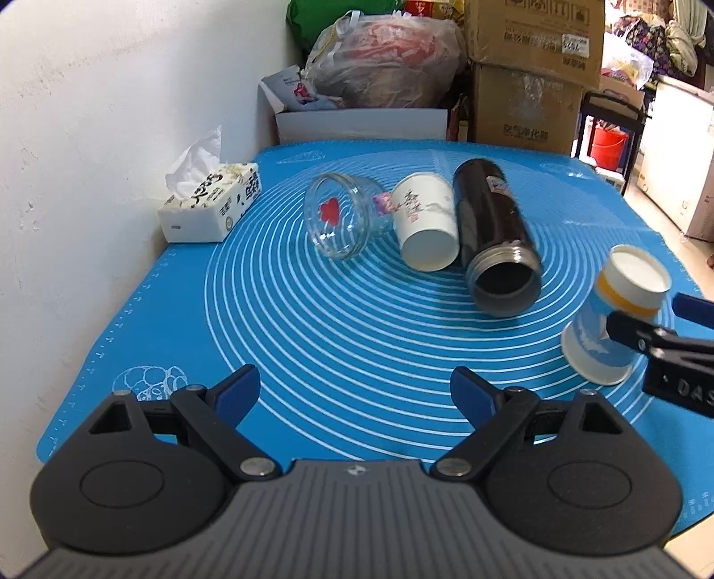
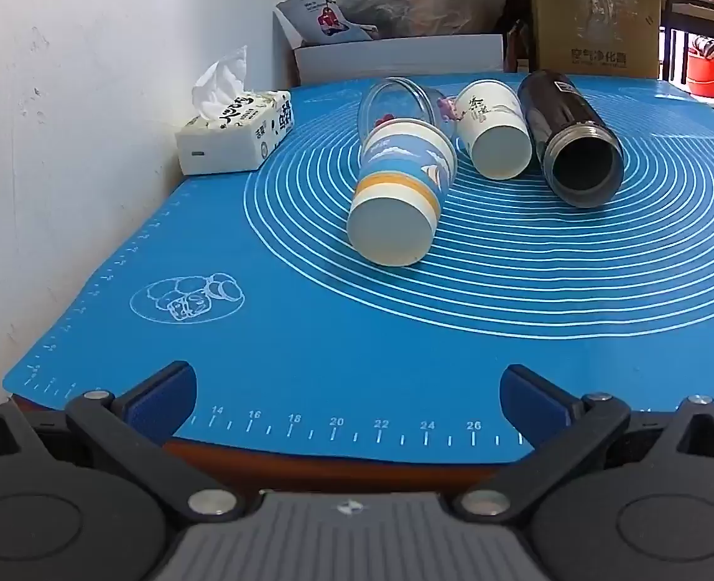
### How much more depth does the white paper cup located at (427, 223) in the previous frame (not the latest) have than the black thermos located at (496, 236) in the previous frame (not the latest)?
36 millimeters

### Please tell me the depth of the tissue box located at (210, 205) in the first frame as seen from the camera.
330 millimeters

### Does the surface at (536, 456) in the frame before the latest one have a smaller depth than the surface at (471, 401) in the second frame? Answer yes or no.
Yes

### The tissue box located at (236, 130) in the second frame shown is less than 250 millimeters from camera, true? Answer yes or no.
No

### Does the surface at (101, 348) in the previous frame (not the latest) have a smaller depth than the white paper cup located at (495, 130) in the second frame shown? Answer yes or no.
Yes

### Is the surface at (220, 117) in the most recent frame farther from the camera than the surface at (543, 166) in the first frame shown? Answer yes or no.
No

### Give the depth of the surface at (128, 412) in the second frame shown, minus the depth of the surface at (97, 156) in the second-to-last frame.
-147 millimeters

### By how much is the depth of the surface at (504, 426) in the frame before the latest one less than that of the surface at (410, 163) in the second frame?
196 millimeters

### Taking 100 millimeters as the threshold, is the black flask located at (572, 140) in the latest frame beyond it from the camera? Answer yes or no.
Yes

